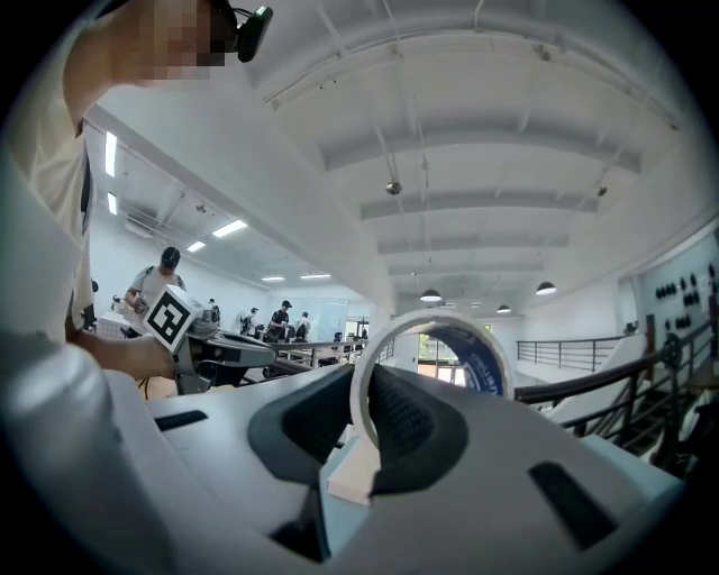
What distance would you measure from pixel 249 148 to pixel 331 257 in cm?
187.1

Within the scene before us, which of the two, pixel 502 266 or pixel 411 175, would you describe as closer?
pixel 411 175

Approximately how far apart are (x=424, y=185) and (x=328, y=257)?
2154mm

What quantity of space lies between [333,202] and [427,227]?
227.6 centimetres

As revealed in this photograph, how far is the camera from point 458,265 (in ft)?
16.855

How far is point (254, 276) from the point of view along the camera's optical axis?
20.537ft

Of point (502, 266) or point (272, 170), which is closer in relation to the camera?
point (272, 170)

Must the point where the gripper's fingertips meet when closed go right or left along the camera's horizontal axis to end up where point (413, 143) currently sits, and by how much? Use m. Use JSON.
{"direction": "right", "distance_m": 0.707}

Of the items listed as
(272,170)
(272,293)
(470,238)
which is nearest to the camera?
(272,170)

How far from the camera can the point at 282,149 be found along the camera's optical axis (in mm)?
1600

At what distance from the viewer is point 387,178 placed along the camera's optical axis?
266.1cm

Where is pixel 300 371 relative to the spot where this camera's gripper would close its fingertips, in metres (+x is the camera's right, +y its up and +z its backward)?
(-0.350, -0.456, -0.804)

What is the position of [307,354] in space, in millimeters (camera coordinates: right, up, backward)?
(-933, -1206, -2763)

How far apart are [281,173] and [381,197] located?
2072mm

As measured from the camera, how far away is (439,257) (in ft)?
15.989

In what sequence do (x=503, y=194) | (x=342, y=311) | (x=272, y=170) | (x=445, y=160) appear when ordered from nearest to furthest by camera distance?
1. (x=272, y=170)
2. (x=445, y=160)
3. (x=503, y=194)
4. (x=342, y=311)

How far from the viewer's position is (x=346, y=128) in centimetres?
180.5

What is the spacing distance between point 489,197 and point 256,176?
3787mm

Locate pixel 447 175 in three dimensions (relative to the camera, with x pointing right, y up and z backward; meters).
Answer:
(1.484, 1.873, -2.429)

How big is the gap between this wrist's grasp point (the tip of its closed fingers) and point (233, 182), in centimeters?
180.8

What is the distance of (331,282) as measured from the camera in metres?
5.708

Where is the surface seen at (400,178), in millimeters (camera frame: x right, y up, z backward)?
(691, 1873, -2643)

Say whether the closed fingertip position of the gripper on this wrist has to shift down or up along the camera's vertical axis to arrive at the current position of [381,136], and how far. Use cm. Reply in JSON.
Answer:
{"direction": "up", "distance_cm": 155.2}

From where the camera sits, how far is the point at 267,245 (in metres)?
5.031

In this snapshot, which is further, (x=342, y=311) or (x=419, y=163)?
(x=342, y=311)

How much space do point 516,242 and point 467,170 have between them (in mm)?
2709

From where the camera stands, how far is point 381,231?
4.250 metres
